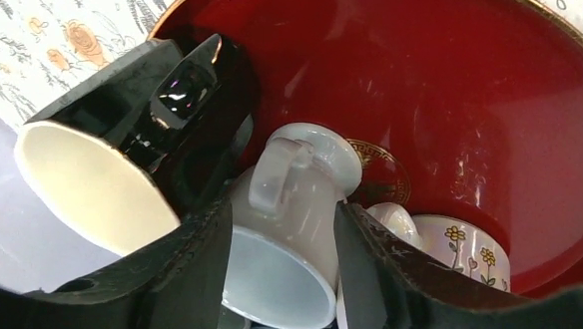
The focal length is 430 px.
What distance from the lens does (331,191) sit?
0.737 feet

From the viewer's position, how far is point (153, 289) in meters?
0.073

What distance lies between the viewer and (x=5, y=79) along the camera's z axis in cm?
35.7

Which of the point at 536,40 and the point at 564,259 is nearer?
the point at 536,40

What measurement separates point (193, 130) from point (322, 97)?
0.303ft

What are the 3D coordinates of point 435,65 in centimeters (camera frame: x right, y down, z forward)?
(7.0, -4.8, 20.7)

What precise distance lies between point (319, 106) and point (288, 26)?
50 millimetres

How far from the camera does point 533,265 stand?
27.1 cm

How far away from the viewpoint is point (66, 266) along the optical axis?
425 mm

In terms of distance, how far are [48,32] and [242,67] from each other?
0.166 metres

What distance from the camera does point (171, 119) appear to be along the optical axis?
149mm

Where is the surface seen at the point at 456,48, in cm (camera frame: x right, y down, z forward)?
(7.6, -5.4, 19.7)

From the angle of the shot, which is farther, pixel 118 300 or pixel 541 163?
pixel 541 163

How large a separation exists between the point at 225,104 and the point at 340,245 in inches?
4.00

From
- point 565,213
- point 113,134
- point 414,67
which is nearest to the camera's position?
point 113,134

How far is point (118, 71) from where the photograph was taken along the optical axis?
0.628 ft

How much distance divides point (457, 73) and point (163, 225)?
153 mm

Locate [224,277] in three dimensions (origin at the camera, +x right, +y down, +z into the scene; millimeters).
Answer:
(-20, 34, 129)

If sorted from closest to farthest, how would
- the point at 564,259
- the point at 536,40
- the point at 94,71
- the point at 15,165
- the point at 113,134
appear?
the point at 113,134 < the point at 536,40 < the point at 564,259 < the point at 94,71 < the point at 15,165

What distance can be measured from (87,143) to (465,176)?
0.646 ft

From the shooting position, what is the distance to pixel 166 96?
0.145 meters

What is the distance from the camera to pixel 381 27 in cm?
20.4
